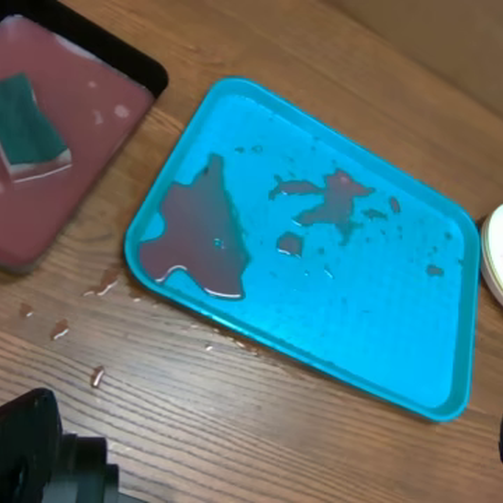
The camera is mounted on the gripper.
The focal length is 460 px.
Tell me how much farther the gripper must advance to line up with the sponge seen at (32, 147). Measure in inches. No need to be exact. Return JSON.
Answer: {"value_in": 13}
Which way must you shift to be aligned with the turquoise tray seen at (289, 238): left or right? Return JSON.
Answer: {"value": "right"}
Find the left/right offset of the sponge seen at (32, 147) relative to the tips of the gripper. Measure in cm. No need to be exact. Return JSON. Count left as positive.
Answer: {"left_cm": 22}
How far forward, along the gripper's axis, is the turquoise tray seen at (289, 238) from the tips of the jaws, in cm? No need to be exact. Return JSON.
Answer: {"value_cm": 39}
